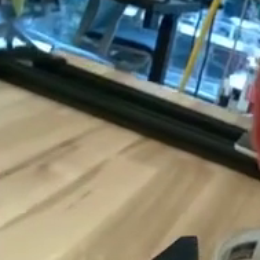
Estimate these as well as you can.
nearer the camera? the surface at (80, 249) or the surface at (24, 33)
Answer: The surface at (80, 249).
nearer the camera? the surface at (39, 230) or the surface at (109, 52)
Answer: The surface at (39, 230).
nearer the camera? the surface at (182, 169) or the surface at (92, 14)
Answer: The surface at (182, 169).
